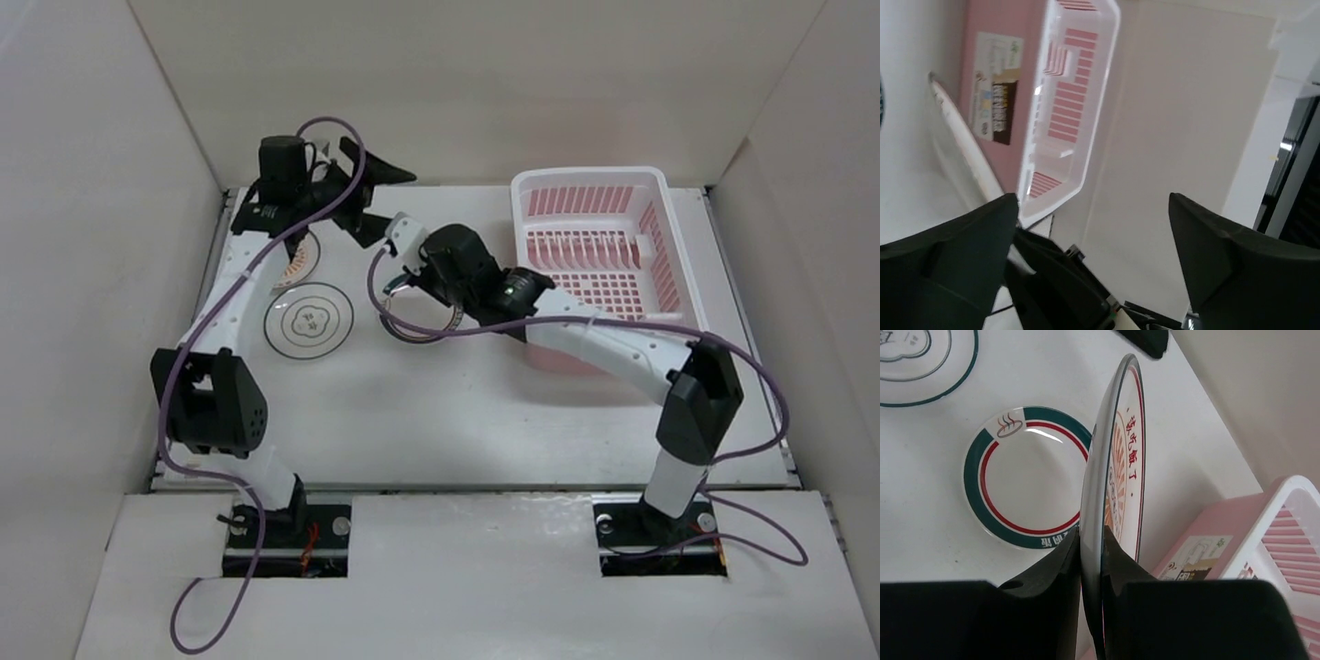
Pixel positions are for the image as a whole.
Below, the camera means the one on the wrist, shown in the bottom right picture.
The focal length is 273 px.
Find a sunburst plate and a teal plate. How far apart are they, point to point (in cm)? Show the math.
Sunburst plate: at (1120, 482), depth ≈ 21.0 cm
Teal plate: at (1028, 482), depth ≈ 33.9 cm
Gap across the image ≈ 10.7 cm
Depth gap = 33.9 − 21.0 = 12.9 cm
Total distance = √(gap across the image² + depth gap²) = √(10.7² + 12.9²) = 16.8 cm
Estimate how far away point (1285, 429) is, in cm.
45.0
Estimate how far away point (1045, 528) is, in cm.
34.3
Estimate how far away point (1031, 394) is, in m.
0.351
